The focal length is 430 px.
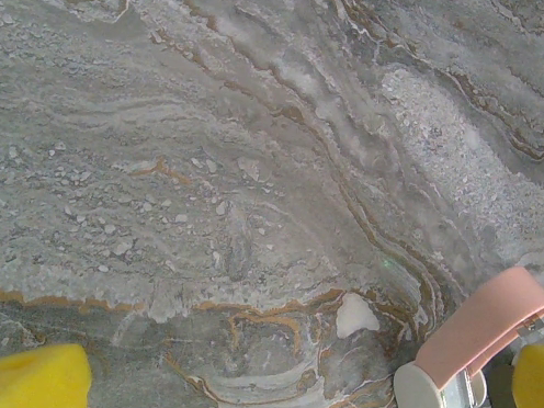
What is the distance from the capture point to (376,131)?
0.208 m

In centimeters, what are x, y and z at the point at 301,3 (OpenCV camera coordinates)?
(1.4, -9.6, 20.6)

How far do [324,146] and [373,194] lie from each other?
0.106 ft

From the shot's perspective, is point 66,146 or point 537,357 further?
point 66,146

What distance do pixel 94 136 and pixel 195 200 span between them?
41mm

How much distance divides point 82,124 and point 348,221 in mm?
111

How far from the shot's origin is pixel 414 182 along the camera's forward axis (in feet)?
0.689

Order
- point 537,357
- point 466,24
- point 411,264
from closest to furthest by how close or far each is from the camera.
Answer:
point 537,357 → point 411,264 → point 466,24

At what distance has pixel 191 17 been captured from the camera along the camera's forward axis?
0.591 ft

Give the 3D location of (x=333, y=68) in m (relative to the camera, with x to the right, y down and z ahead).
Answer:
(0.030, -0.065, 0.206)

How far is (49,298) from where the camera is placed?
0.136 meters

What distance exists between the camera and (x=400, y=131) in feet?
0.703

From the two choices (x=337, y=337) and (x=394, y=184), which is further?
(x=394, y=184)

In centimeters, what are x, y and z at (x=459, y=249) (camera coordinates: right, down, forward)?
(9.5, 2.3, 21.2)

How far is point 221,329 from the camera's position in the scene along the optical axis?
0.156m

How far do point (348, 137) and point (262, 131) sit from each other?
43mm

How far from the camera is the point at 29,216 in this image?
5.50 inches

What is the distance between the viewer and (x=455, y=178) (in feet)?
0.732

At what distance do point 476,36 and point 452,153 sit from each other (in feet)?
0.290

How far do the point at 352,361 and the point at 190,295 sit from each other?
0.238 ft

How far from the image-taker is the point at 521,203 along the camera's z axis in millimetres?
241

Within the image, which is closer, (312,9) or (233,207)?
(233,207)

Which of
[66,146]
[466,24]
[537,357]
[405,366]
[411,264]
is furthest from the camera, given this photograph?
[466,24]
